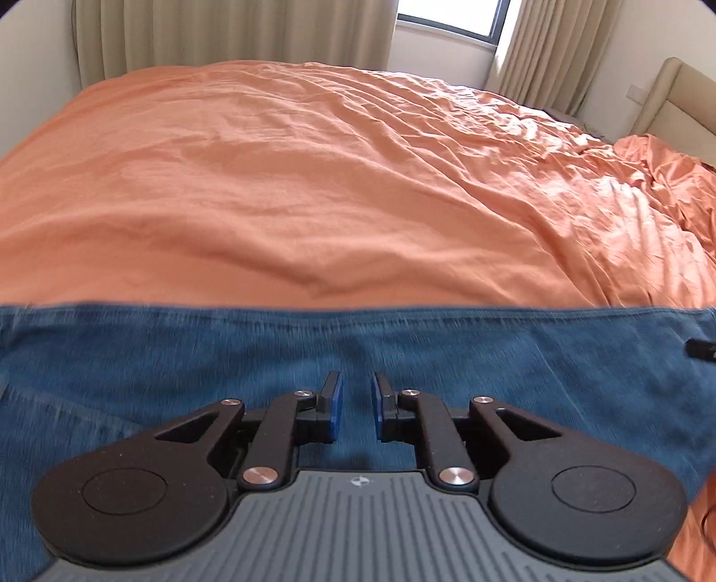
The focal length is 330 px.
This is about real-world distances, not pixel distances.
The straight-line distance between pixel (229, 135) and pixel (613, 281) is 51 centimeters.
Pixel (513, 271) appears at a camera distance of 29 centimeters.
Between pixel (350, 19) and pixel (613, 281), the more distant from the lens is pixel (350, 19).
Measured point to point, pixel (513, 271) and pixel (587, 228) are 19 centimeters apart.
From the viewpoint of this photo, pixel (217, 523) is 5 centimeters away.
